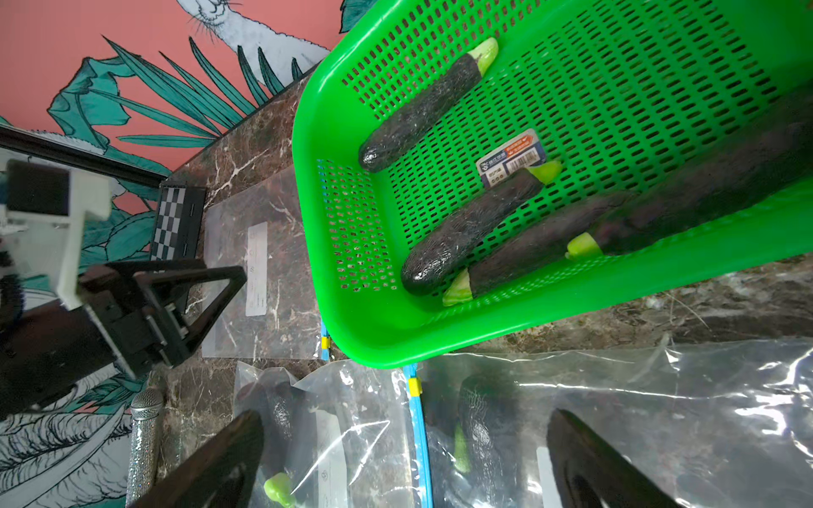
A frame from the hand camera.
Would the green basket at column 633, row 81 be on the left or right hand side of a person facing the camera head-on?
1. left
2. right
1
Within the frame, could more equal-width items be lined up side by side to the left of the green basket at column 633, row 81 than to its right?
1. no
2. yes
2
